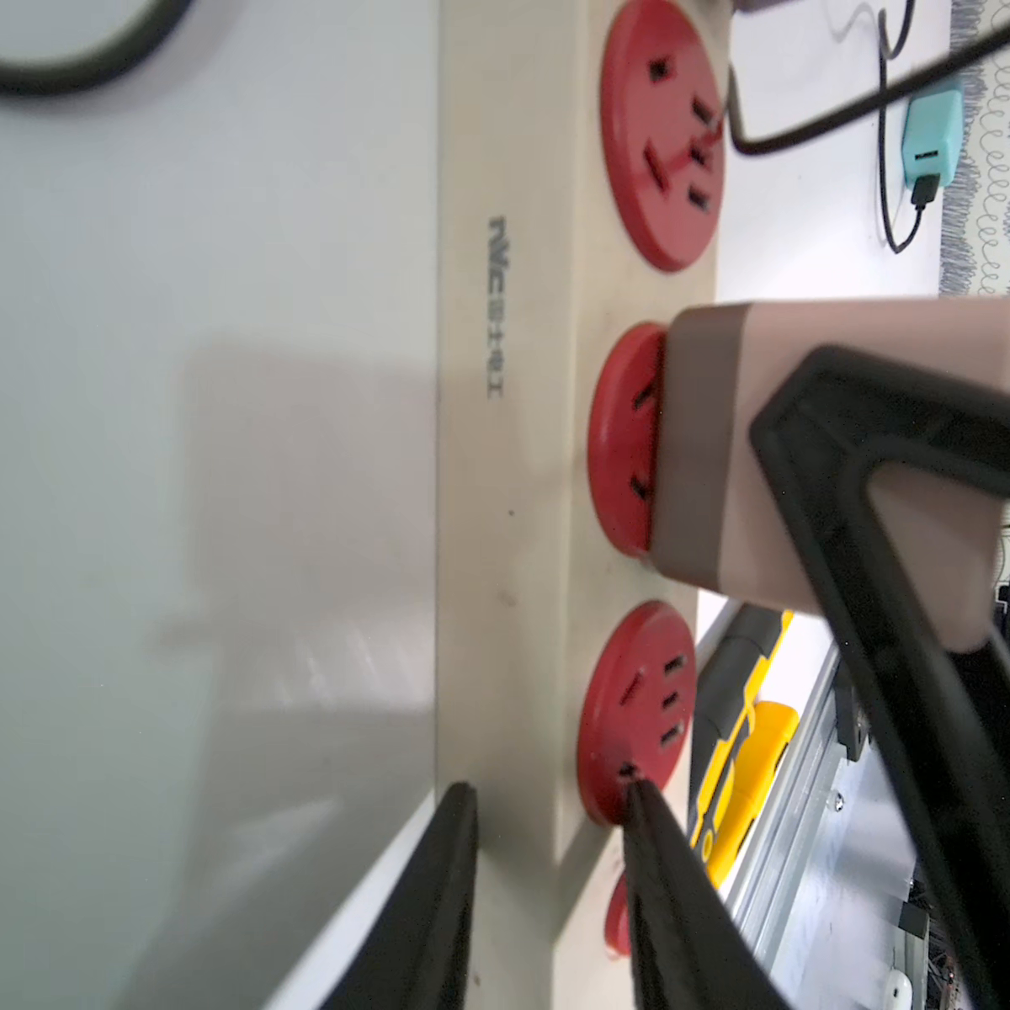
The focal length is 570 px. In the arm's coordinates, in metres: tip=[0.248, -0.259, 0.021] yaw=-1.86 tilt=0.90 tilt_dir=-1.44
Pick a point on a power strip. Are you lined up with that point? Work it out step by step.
Power strip: at (548, 282)
Going straight down, the gripper lands at: (553, 812)
Offset right in the image ≈ -0.006 m
Offset up in the image ≈ 0.079 m
Image right, in the arm's axes = (cos(yaw), sin(yaw)) = (cos(-1.86), sin(-1.86)) = (-0.285, -0.958)
Image up, in the arm's axes = (-sin(yaw), cos(yaw)) = (0.958, -0.285)
Move = offset right × image right + offset up × image up = -0.006 × (-0.285, -0.958) + 0.079 × (0.958, -0.285) = (0.077, -0.017) m
Target = tip + move = (0.248, -0.259) + (0.077, -0.017) = (0.325, -0.276) m
Distance to move = √(0.077² + (-0.017)²) = 0.079 m
Lined up (within 0.02 m)? 0.079 ≥ 0.02, so no
